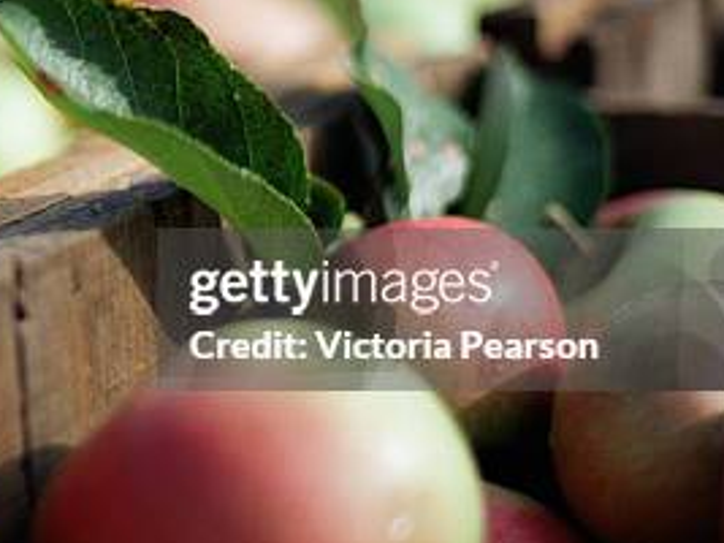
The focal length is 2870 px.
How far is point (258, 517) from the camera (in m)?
0.480
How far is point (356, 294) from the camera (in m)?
0.587
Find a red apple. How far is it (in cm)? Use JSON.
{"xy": [283, 506], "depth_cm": 48.1}
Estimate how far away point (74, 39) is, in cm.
58.3
